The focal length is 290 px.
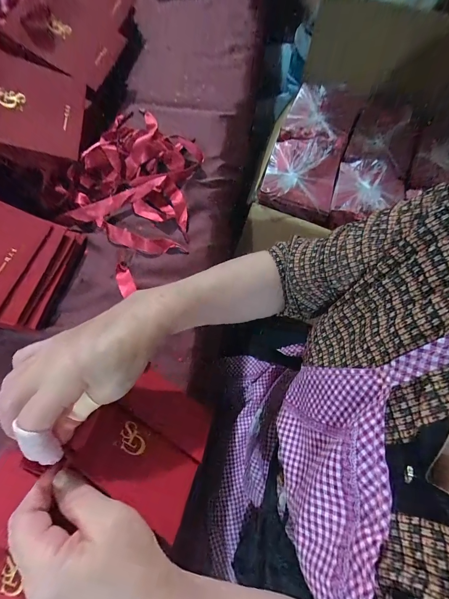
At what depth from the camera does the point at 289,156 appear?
1.982 feet

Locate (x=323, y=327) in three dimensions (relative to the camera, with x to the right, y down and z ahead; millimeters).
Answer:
(98, 27, 292)

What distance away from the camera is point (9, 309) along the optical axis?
1.145 feet

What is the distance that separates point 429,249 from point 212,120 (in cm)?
47.1

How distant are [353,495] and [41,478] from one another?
22.3cm

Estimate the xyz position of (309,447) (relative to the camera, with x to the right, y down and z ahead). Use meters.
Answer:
(0.082, 0.143, 0.283)

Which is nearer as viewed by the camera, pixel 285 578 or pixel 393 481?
pixel 393 481

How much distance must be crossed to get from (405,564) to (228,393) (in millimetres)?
384

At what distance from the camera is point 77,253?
0.412 meters

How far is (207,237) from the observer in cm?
43.4

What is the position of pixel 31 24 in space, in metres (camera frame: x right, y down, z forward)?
(-0.295, -0.420, 0.448)

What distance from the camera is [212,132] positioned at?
565mm

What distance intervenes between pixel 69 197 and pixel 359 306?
434 mm

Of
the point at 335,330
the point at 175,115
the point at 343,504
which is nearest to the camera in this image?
the point at 343,504

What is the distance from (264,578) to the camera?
366mm

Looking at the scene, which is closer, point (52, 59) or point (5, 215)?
point (5, 215)

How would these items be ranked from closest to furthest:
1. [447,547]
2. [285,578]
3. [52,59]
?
[447,547]
[285,578]
[52,59]

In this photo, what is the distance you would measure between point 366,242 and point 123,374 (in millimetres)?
229

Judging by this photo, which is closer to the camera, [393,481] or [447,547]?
[447,547]

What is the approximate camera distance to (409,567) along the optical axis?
6.83 inches

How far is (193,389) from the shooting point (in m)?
0.543

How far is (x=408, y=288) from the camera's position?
21.6 cm

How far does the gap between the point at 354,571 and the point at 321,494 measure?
4.9cm
